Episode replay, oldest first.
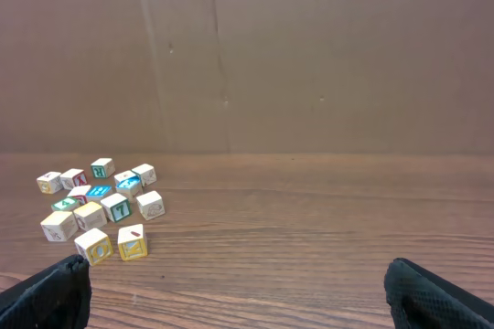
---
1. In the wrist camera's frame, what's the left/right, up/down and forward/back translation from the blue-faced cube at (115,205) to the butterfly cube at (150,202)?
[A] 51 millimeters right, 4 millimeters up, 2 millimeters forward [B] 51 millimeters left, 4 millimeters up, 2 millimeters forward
[A] 51 millimeters right, 4 millimeters up, 2 millimeters forward
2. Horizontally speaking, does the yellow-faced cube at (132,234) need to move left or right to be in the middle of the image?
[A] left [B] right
[B] right
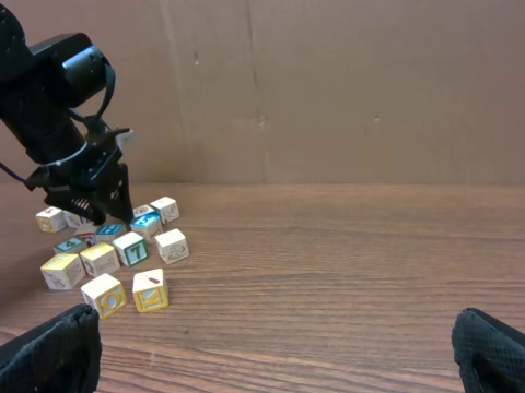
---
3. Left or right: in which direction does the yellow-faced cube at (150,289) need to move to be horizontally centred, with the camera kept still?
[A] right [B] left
[A] right
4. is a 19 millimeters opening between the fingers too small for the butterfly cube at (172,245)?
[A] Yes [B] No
[A] Yes
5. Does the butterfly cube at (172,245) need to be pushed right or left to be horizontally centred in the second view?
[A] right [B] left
[A] right
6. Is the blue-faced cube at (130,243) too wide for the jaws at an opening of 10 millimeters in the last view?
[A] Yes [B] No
[A] Yes
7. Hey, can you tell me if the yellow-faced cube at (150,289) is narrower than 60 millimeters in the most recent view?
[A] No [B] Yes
[B] Yes
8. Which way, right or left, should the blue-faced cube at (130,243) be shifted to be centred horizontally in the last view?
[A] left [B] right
[B] right
